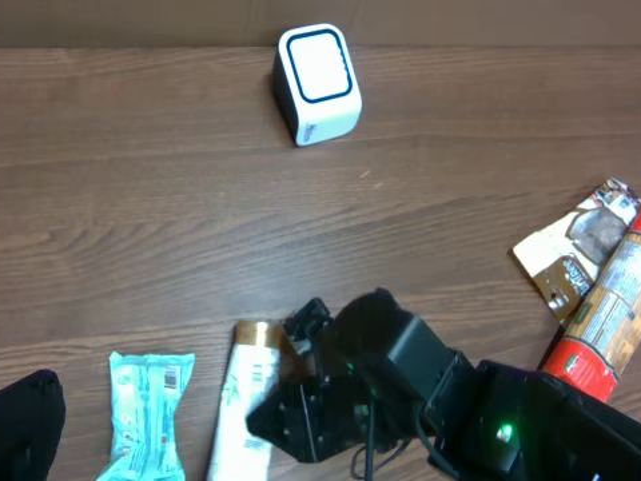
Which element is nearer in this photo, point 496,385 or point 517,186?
point 496,385

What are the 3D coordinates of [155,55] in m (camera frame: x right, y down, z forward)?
(-0.224, -0.251, 0.570)

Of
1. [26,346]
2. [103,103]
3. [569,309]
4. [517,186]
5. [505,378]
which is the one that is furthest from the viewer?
[517,186]

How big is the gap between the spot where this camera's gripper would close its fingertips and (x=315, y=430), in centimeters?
29.5

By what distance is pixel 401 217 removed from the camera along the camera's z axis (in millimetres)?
586

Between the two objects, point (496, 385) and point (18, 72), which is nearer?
point (496, 385)

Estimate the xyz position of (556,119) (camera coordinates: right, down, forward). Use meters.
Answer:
(0.369, -0.190, 0.712)

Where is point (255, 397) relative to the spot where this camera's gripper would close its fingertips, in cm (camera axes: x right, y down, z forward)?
(-5.8, 12.8, 34.8)

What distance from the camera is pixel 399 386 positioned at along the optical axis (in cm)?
29.0

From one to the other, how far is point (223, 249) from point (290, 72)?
0.743ft

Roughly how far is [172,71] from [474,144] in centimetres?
44.1

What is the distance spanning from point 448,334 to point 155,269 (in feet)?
1.19

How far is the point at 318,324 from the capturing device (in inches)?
16.42

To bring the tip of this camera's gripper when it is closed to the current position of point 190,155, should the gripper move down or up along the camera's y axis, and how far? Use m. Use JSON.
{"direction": "up", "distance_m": 0.141}

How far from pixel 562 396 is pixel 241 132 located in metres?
0.53

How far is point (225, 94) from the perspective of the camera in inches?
22.73

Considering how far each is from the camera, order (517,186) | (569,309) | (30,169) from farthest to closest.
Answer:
(517,186) > (569,309) > (30,169)

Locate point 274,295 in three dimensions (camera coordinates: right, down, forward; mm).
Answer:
(-55, 65, 510)

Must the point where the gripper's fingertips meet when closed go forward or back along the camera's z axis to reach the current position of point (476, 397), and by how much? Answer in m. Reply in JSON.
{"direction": "forward", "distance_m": 0.218}

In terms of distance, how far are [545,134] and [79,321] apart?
27.64 inches

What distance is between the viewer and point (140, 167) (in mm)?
516

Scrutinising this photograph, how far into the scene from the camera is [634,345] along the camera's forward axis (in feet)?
1.87

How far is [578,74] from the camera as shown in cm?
75.7

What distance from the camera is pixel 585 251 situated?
0.61 metres

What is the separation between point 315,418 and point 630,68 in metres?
0.82

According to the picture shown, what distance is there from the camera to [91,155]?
0.51m

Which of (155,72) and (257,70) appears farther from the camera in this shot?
(257,70)
